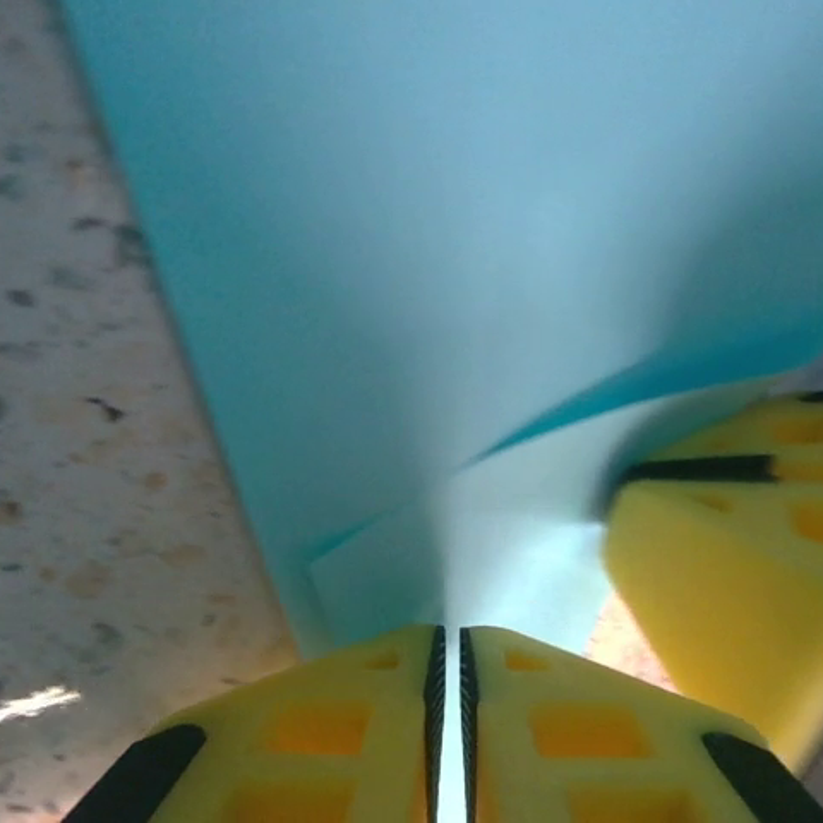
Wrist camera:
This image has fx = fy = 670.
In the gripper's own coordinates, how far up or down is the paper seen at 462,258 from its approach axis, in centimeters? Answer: up: 5.4
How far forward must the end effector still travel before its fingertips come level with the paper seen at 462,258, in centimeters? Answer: 0.5
